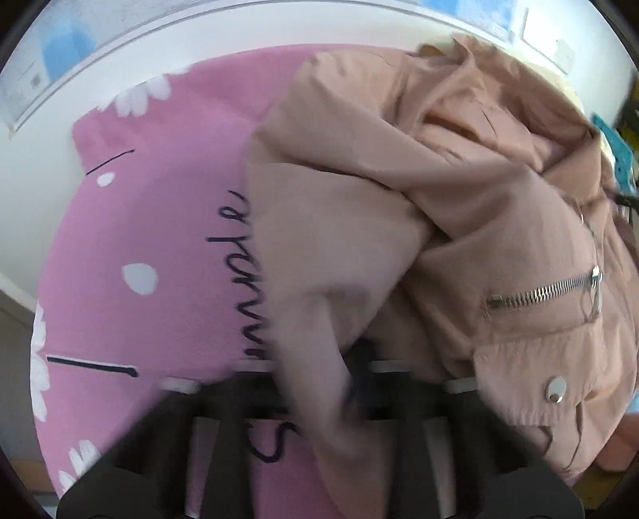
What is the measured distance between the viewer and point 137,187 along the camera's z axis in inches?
7.18

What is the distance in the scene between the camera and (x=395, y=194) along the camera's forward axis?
11.4 cm

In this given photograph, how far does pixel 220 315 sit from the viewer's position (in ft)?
0.42

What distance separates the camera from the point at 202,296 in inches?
5.22

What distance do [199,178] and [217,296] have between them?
0.11 meters

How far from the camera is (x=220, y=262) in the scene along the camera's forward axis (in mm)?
145

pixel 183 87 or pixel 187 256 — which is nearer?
pixel 187 256

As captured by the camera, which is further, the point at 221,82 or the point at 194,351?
the point at 221,82

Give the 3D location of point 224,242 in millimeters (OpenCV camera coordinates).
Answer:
(-63, -13, 152)

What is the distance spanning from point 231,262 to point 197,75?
288 mm

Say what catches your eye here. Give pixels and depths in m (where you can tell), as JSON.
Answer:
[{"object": "pink daisy-print cloth", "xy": [160, 240], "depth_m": 0.151}, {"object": "dusty-pink zip jacket", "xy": [419, 224]}]

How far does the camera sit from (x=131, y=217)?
16.3 centimetres

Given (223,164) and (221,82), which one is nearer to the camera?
(223,164)

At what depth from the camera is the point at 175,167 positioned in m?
0.20

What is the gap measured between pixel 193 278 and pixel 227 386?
8.6 centimetres

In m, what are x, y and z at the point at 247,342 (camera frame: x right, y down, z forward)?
(-0.039, 0.042, 0.122)

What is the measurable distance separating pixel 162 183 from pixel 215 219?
8.4 cm

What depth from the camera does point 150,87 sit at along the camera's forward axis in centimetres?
21.6
